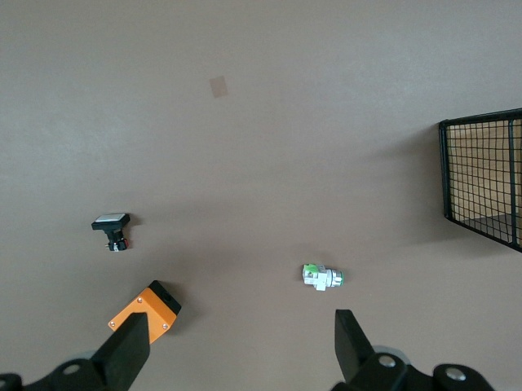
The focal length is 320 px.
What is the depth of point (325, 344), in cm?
56.6
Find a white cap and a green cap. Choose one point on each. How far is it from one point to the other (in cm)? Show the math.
White cap: pixel (111, 226), depth ≈ 50.6 cm
Green cap: pixel (322, 278), depth ≈ 50.1 cm
Offset in the image plane ≈ 34.8 cm
Depth offset = 50.6 - 50.1 = 0.5 cm
Total distance = √(offset in the image plane² + depth offset²) = √(34.8² + 0.5²) = 34.8 cm
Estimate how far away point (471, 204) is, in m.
0.47
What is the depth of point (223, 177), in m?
0.52
